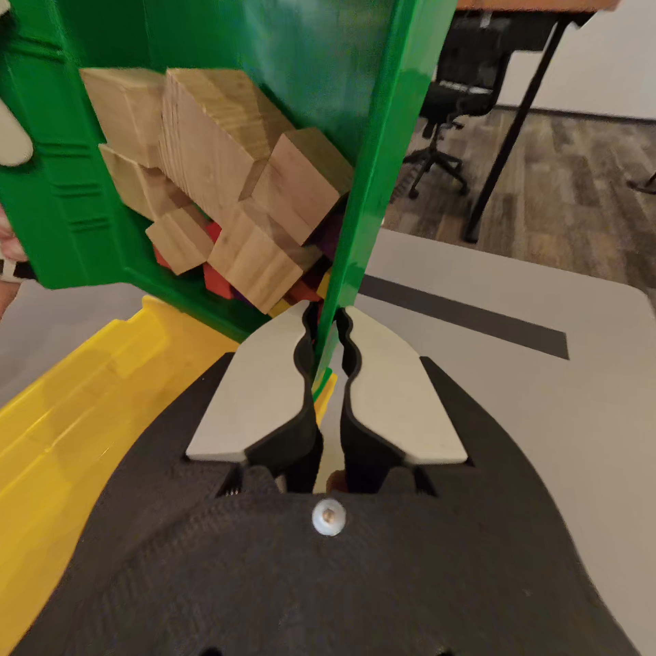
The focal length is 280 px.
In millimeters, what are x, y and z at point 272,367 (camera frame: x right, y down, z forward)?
(-18, 13, 88)

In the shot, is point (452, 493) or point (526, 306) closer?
point (452, 493)

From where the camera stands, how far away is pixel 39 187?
162 millimetres

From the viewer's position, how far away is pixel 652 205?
1940mm

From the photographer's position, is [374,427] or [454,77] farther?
[454,77]

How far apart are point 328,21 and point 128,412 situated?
35.4cm

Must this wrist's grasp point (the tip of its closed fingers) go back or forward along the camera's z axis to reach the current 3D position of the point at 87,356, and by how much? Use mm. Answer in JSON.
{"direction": "forward", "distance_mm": 102}

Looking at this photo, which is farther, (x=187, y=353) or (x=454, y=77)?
(x=454, y=77)

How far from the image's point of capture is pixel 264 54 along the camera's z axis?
0.144 metres

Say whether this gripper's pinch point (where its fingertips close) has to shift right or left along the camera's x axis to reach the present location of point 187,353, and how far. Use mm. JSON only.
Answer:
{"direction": "left", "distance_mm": 163}

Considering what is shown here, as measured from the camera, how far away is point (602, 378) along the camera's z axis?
0.331 meters

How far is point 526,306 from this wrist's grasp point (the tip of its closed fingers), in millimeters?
391

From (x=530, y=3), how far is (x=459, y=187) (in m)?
1.248

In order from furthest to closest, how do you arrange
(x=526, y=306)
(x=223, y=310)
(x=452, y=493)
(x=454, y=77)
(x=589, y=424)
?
(x=454, y=77), (x=526, y=306), (x=589, y=424), (x=223, y=310), (x=452, y=493)

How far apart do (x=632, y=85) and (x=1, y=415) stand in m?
4.936

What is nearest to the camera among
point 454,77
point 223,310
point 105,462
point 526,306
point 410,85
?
point 410,85

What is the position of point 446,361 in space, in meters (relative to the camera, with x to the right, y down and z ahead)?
(0.150, 0.042, 0.348)

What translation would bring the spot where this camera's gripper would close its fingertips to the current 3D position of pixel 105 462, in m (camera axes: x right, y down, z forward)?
(-0.224, 0.144, 0.132)

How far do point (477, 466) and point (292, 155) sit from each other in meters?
0.137

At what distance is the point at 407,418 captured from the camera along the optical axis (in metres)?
0.072

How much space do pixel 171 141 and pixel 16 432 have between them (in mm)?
253

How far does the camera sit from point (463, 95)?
164.6 cm

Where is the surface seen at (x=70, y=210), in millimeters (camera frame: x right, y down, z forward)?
(-165, -75, 176)

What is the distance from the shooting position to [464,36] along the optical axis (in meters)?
1.063

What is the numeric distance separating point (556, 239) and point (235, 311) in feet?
7.084

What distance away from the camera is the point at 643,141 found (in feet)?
8.838

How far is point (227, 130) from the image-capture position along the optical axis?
126 mm
